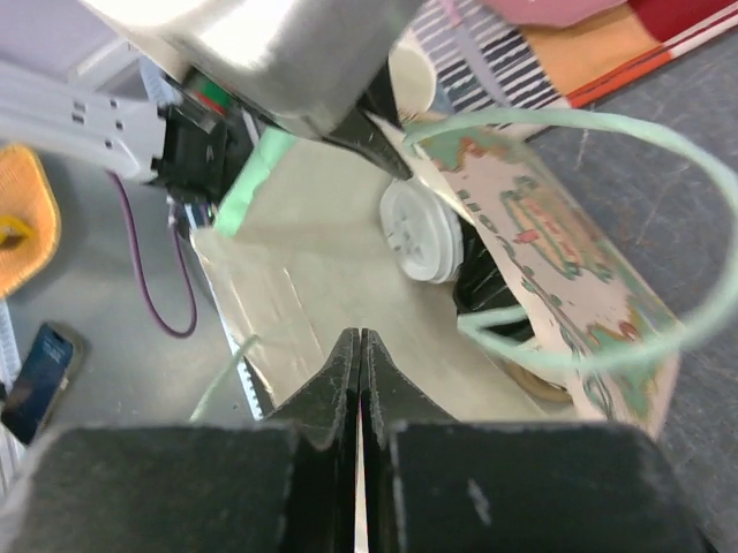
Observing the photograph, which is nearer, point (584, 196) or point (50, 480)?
point (50, 480)

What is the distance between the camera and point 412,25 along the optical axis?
1.629 feet

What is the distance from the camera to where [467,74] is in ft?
1.544

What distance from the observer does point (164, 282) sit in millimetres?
576

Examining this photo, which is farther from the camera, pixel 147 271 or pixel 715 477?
pixel 147 271

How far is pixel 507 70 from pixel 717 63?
181 mm

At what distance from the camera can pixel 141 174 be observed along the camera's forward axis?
40.0cm

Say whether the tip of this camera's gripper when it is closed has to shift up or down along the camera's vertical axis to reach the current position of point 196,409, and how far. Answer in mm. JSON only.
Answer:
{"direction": "down", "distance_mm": 138}

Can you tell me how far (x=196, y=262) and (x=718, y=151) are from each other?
1.834ft

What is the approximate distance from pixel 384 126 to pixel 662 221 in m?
0.340

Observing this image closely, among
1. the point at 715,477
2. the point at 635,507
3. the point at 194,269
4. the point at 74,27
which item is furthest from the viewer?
the point at 74,27

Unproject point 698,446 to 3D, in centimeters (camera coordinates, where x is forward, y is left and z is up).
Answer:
(38.2, -28.4, -14.5)

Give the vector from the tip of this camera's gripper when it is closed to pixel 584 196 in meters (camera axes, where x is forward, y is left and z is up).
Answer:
(0.279, -0.209, 0.098)

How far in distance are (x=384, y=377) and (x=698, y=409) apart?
41.0 cm

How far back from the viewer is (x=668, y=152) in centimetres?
41.0

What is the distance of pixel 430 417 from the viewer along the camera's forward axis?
0.260 ft

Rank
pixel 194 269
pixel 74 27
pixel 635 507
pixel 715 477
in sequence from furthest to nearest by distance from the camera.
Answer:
pixel 74 27, pixel 194 269, pixel 715 477, pixel 635 507

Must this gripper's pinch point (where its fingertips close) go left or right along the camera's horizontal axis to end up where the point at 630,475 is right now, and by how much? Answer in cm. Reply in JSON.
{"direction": "right", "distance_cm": 2.1}

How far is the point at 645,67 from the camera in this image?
405mm

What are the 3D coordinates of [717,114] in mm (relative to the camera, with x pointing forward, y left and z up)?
(398, -313, 145)

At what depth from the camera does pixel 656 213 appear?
407 millimetres

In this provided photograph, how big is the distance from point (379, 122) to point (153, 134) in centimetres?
29.3

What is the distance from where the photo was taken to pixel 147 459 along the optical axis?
33 mm

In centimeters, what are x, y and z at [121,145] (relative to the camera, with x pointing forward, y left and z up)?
(38.0, 20.8, 11.2)

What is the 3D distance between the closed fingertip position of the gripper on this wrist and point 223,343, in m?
0.430

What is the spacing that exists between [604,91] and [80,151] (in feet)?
1.525
